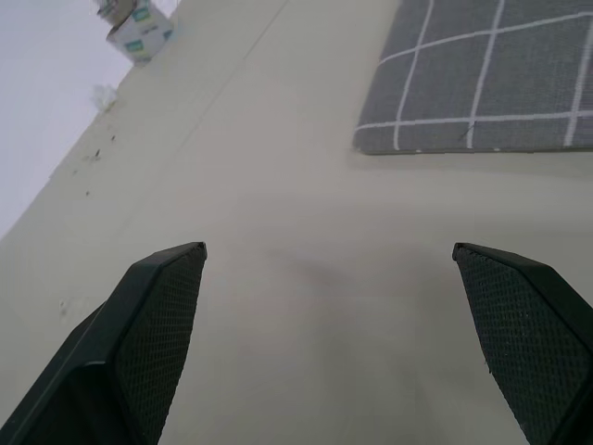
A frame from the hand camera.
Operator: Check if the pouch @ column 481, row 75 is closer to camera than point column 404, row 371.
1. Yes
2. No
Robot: 2
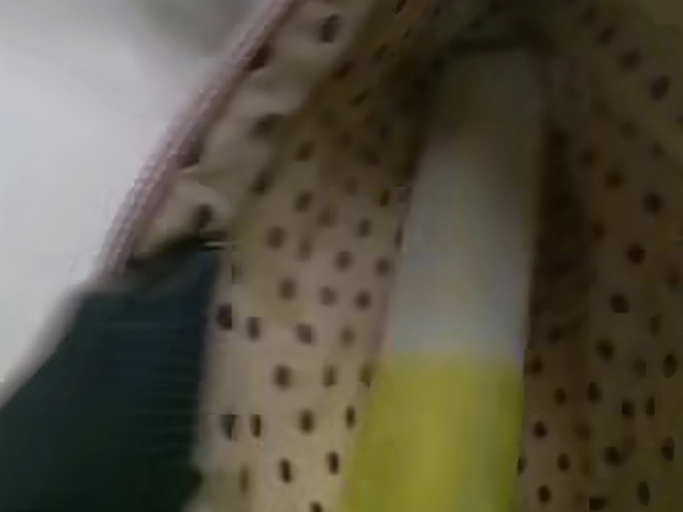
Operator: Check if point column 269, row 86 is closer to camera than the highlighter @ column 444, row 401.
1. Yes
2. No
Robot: 1
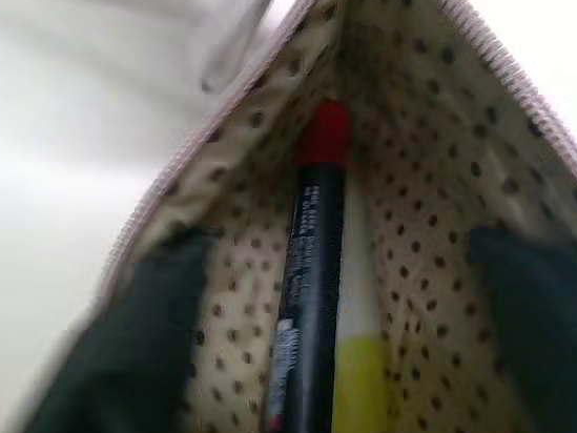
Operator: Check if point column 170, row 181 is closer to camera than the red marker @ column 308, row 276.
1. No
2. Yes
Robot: 2
